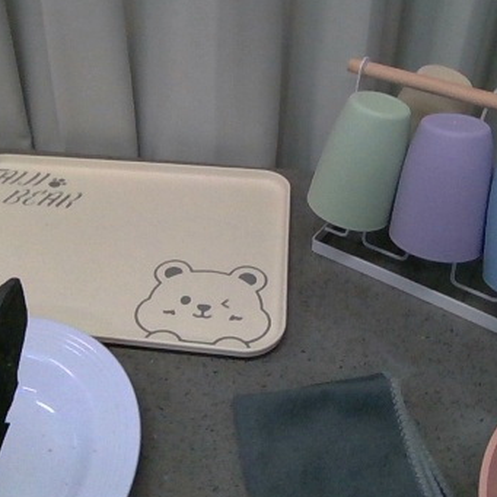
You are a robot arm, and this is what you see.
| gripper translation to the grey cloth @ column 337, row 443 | 7.9 centimetres right, then 28.7 centimetres down, then 16.5 centimetres forward |
